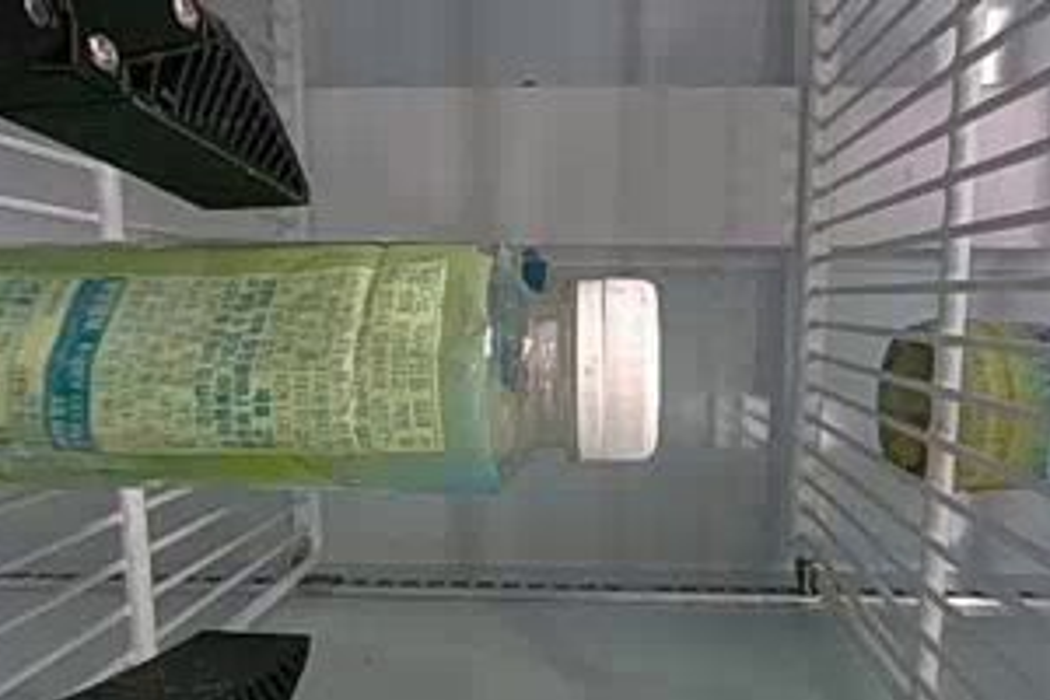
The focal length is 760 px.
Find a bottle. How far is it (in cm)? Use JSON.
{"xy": [243, 365], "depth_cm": 14.8}
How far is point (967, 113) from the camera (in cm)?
23.0
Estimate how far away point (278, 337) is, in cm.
14.9
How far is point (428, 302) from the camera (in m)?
0.15
